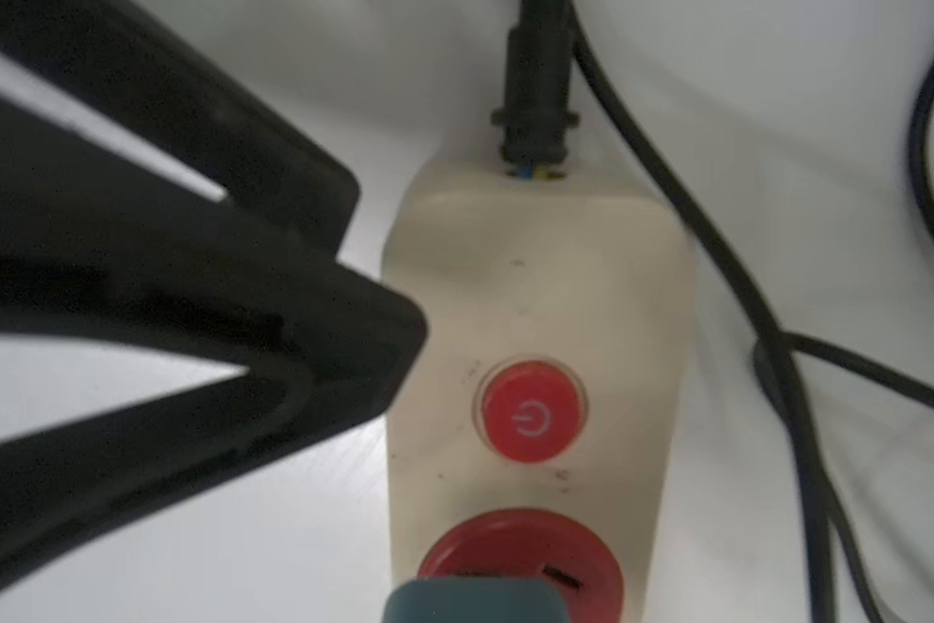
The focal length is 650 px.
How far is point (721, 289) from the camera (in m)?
0.117
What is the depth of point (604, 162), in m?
0.108
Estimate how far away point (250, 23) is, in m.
0.100
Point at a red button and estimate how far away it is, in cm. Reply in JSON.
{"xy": [533, 407], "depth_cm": 9.4}
